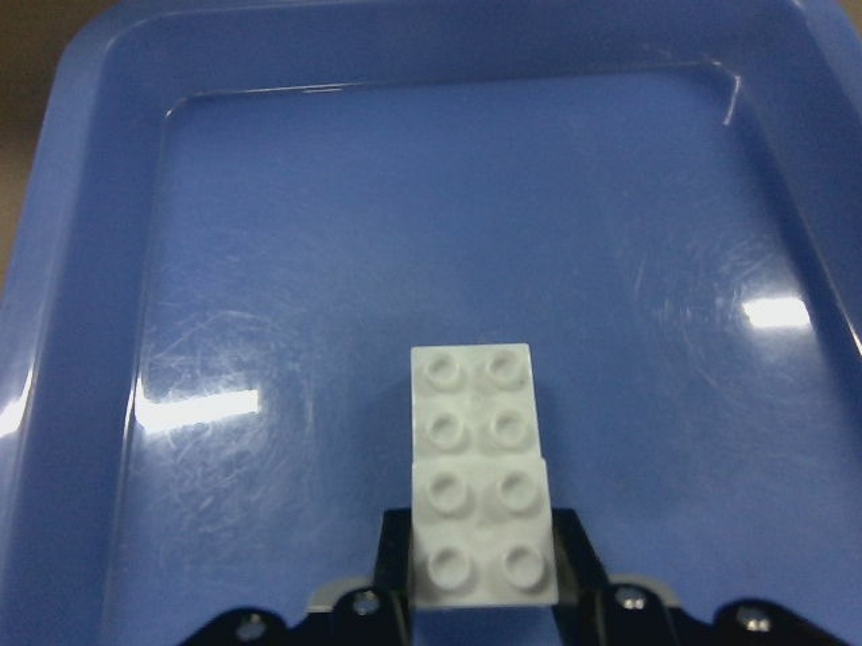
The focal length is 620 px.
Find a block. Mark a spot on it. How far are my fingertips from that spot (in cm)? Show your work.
Where the fingertips would meet: at (481, 552), depth: about 16.0 cm
Block: at (482, 541), depth: about 14.1 cm
Forward = object depth - fingertip depth = 14.1 - 16.0 = -1.9 cm
Right of the fingertips: about -0.1 cm
Down from the fingertips: about -1.0 cm
Straight-line distance = sqrt(forward^2 + right^2 + down^2) = sqrt((-1.9)^2 + (-0.1)^2 + (-1.0)^2) = 2.1 cm
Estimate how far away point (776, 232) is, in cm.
20.7
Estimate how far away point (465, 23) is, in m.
0.224
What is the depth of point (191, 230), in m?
0.207
